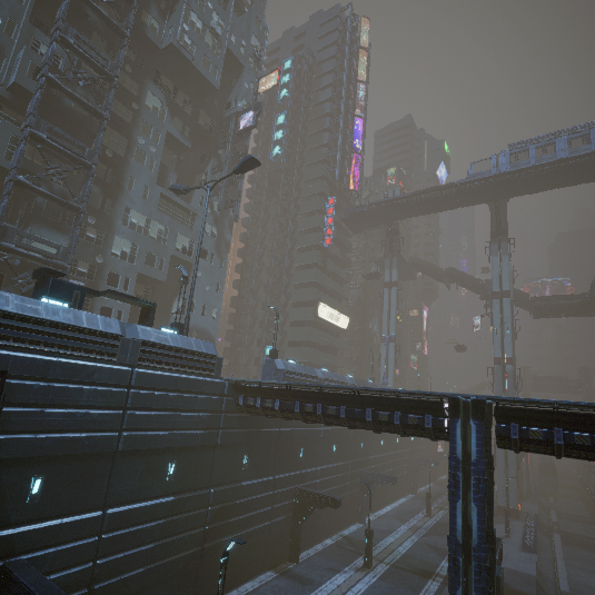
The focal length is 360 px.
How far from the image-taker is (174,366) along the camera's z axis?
18498 millimetres

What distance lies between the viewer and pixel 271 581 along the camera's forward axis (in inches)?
842

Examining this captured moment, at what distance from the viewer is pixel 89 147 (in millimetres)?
29841

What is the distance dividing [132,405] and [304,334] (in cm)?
3679

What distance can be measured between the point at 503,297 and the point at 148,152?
4612 cm

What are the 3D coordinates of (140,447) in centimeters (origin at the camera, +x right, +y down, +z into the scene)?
(-722, 695, 1596)

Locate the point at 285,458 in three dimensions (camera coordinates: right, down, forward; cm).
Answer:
(-89, 1183, 2529)

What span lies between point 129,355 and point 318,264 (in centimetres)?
4092

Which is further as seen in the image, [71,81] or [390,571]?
[71,81]

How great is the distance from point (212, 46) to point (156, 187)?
1696 centimetres

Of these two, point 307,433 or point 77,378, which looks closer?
point 77,378

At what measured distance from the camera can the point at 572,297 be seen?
53.7 metres

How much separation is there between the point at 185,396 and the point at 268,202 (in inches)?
1984

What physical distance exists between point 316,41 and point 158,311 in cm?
6024

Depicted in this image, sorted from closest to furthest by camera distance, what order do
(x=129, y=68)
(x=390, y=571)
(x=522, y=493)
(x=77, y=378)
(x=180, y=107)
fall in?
(x=77, y=378)
(x=390, y=571)
(x=129, y=68)
(x=180, y=107)
(x=522, y=493)

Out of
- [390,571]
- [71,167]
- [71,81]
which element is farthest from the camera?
[71,81]

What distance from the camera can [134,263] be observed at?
32.3 meters

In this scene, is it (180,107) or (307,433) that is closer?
(307,433)

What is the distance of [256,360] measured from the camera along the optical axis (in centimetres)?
5539

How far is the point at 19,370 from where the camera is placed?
12.5 metres

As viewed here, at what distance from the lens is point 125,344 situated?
1620 cm

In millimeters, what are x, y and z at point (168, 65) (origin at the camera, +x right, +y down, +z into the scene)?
(-12750, -22808, 36553)

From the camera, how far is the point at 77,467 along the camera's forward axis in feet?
45.6
